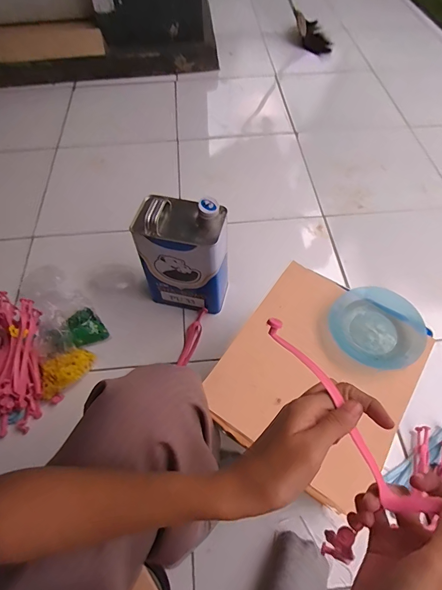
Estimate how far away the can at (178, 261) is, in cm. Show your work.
Opposite edges: (178, 198), (178, 306)
Physical span ~ 22.7 cm
Span in pixels = 306 - 198 = 108 px
Focal length ~ 360 px
Distance = focal length * physical span / span in pixels = 360 * 22.7 / 108 = 75.7 cm
